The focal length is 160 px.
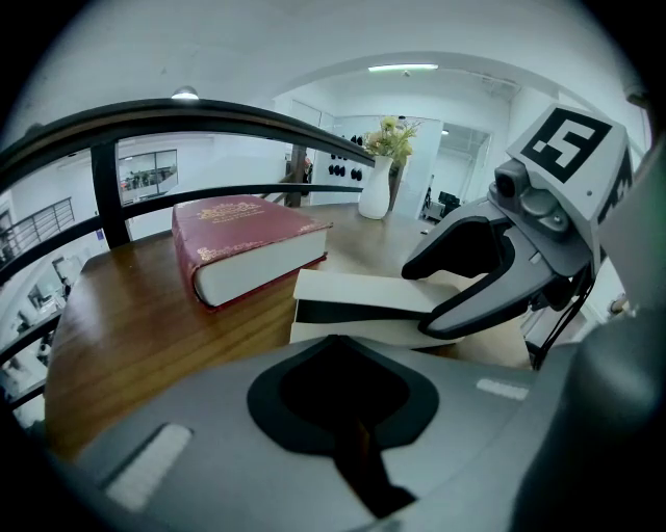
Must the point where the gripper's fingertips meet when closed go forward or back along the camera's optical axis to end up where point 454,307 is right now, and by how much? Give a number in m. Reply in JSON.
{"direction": "back", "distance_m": 0.022}

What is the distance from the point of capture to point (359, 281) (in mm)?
142

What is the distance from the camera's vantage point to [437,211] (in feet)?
16.00

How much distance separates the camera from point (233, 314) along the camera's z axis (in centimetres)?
12.5

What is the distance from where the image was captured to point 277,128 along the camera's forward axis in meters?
0.37

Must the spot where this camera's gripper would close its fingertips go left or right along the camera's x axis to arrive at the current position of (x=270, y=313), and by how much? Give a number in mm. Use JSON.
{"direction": "left", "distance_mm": 68}

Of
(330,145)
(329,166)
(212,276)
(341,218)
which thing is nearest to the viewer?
(212,276)

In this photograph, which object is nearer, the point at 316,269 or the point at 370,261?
the point at 316,269

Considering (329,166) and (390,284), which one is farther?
(329,166)

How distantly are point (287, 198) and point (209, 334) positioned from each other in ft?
7.79

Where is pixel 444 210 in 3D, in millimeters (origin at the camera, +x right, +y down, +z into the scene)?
(3714, -1785, 4552)

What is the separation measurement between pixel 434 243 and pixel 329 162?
421.9cm

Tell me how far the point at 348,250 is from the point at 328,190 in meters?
0.54

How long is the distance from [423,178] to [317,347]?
3.44 m

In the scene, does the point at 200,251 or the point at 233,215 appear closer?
the point at 200,251

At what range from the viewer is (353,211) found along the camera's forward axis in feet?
1.82

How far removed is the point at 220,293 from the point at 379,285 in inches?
5.66

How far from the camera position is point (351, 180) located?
3427mm

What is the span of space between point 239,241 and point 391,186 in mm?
1469

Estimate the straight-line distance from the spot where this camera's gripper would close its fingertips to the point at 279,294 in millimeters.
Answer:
85

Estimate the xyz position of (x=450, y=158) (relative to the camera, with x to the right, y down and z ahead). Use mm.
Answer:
(3439, -3143, 3561)

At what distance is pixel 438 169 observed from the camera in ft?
12.96

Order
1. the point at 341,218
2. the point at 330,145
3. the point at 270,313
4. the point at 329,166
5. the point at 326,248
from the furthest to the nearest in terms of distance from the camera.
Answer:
1. the point at 329,166
2. the point at 330,145
3. the point at 341,218
4. the point at 326,248
5. the point at 270,313

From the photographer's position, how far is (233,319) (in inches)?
4.73

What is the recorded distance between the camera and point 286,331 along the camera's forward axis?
0.12 metres

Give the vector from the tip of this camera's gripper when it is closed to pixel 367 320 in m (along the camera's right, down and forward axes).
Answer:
(0.019, -0.005, 0.016)

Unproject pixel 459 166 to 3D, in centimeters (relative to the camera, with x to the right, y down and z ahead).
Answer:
(367.3, -285.6, 348.8)
